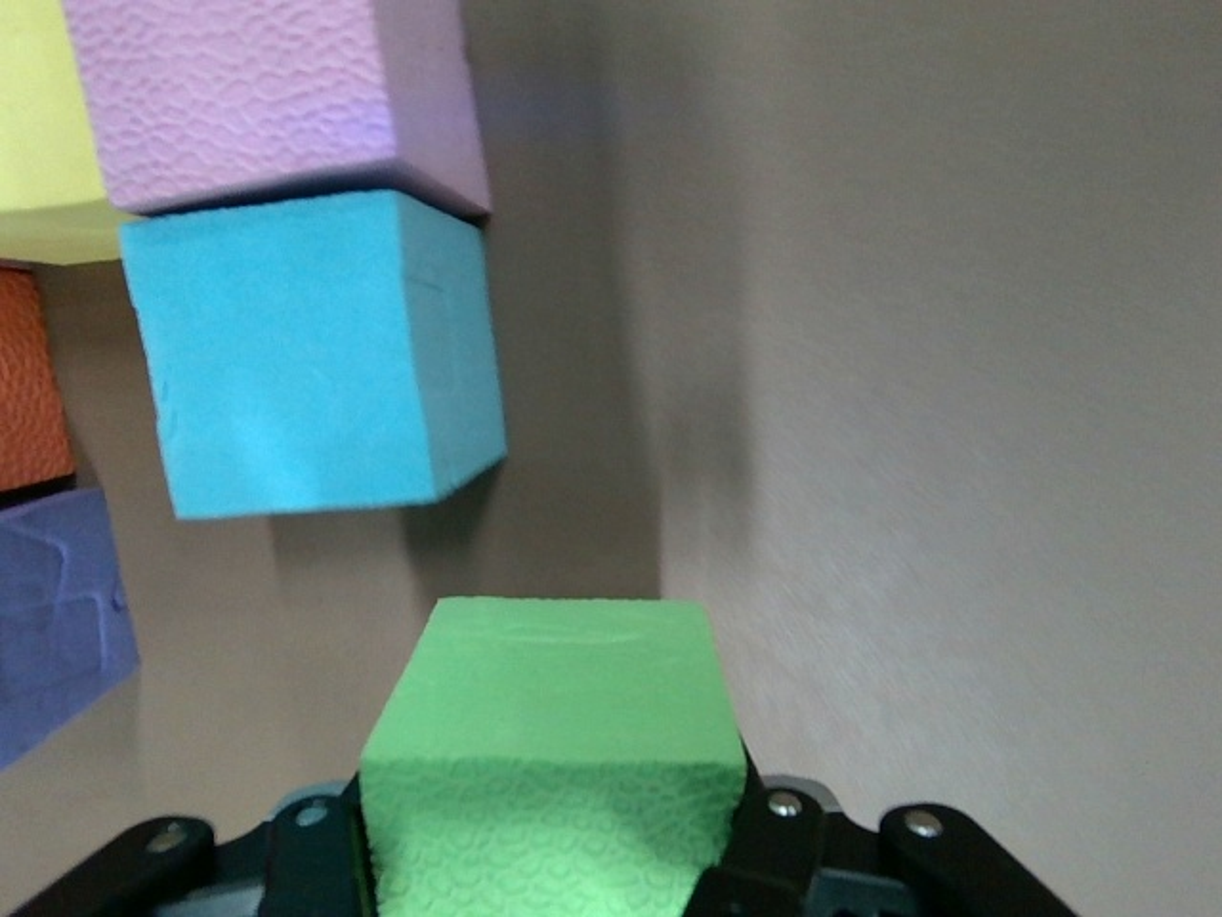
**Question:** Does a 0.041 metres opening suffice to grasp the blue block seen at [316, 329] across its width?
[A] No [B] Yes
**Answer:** A

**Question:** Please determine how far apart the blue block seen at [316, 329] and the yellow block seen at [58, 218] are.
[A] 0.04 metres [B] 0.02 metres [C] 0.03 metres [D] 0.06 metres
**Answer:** D

